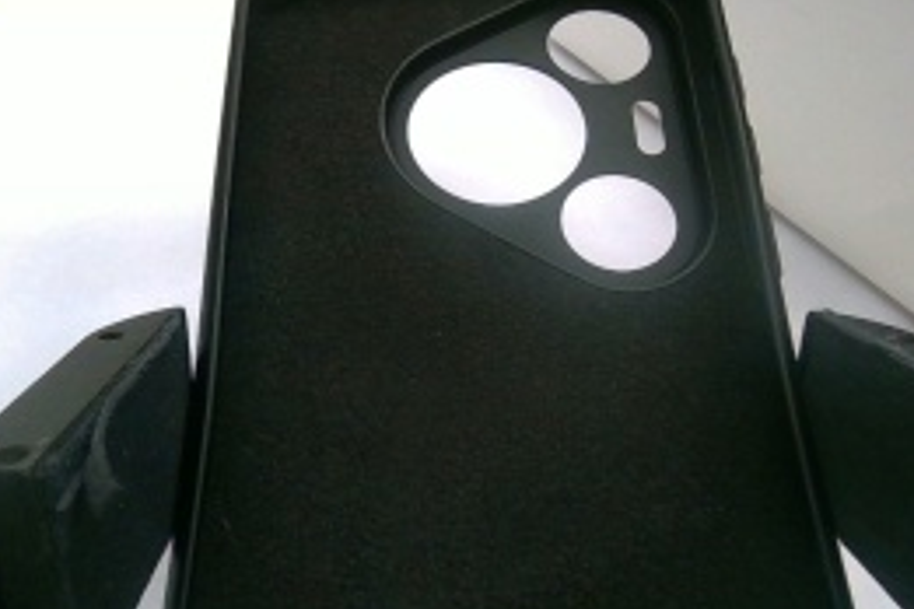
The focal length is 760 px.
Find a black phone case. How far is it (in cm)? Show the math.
Position in the image: (509, 565)
Edge pixels: (203, 343), (788, 346)
Size in the image = √((788 − 203)² + (346 − 343)²) = 585 px
Physical size ≈ 7.0 cm
Depth = focal length × physical size ÷ size in the image = 760 × 7.0 ÷ 585 = 9.1 cm
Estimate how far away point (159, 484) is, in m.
0.083
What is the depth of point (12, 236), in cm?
21.6
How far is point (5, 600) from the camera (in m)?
0.065
